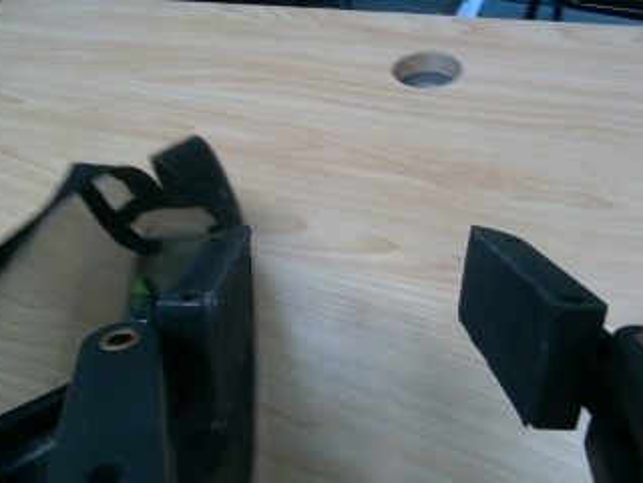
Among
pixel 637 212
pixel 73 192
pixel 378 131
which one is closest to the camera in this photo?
pixel 73 192

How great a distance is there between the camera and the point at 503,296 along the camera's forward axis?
86mm

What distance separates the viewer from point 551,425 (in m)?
0.076

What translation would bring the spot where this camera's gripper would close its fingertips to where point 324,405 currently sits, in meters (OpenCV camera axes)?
(-0.006, 0.059, 0.063)

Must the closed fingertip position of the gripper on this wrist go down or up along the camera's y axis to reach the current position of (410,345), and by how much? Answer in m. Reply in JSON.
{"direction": "down", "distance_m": 0.038}

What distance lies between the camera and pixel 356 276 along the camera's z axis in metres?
0.212

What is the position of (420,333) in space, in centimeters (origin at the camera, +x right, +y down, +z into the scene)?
(4.3, 4.0, 19.0)

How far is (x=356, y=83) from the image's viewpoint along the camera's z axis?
1.045ft

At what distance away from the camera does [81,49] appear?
0.419 metres

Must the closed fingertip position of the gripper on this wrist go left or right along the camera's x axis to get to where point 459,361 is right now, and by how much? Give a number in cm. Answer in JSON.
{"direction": "right", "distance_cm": 4.9}

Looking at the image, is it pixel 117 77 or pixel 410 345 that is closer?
pixel 410 345

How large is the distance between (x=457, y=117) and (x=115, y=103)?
261 mm

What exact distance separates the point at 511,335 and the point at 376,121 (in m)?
0.226

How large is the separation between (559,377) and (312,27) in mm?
381

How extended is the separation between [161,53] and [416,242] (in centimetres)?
30.8

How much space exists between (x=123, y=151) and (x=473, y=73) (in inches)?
9.89

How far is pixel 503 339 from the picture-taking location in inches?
3.36

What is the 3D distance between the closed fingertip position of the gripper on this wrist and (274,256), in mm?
118

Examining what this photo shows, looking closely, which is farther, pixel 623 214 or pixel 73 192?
pixel 623 214

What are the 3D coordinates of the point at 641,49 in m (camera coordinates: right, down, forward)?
(0.221, -0.133, 0.302)

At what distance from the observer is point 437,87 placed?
303mm

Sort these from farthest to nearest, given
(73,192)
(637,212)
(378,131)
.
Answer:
(378,131)
(637,212)
(73,192)

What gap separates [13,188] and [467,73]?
0.323 metres

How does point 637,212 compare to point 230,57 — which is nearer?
point 637,212

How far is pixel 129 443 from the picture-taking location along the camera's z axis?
0.048 m

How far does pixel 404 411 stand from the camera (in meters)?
0.170

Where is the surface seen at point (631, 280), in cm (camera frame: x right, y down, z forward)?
(13.7, 1.7, 19.3)
